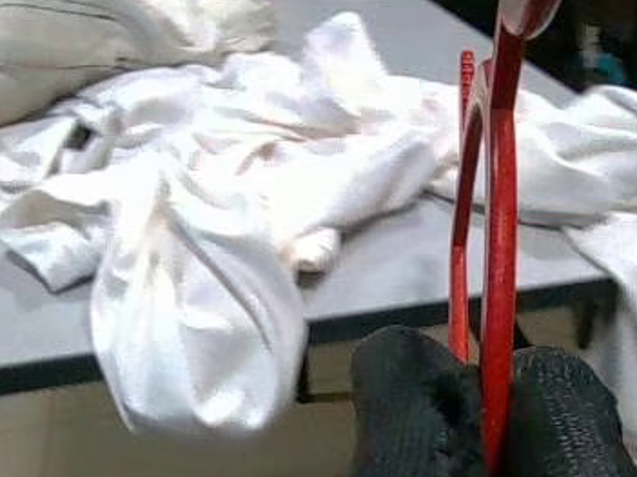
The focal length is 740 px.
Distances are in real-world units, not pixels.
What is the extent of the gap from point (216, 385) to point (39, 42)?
28.9 cm

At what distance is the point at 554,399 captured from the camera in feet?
0.233

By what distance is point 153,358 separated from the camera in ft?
0.978

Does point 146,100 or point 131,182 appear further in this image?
point 146,100

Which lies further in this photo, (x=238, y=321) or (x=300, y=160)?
(x=300, y=160)

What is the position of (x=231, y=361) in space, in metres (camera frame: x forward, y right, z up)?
(0.306, -0.035, -0.051)

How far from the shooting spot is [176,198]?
0.338 m

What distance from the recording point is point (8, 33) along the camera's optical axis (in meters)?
0.495

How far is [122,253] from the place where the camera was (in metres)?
0.336

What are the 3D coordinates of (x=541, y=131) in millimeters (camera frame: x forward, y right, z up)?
(403, 125, 60)

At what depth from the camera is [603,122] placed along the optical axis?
39.4cm

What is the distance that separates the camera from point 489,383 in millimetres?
75

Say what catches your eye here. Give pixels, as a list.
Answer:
- red bar (496, 278)

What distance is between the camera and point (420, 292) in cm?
35.0

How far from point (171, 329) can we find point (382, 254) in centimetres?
12.3

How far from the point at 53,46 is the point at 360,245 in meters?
0.241

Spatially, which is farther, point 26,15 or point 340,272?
point 26,15

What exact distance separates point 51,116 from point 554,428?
0.474m
